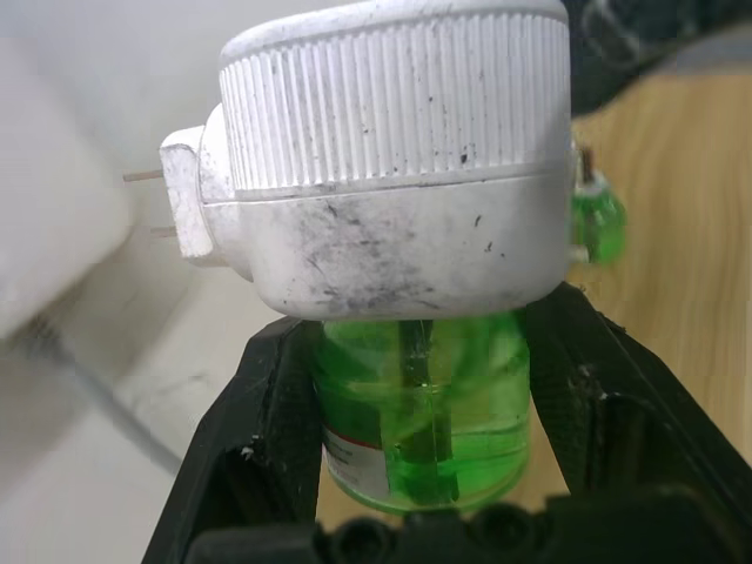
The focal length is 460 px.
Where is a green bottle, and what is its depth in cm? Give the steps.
Location: (422, 424)
Opposite edges: (323, 421), (529, 408)
Apparent size = √((529 − 323)² + (421 − 408)²) = 206 px
Physical size ≈ 3.7 cm
Distance from the camera = focal length × physical size ÷ apparent size = 460 × 3.7 ÷ 206 = 8.3 cm
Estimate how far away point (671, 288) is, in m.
0.280
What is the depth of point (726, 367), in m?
0.232
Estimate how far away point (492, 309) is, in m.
0.062
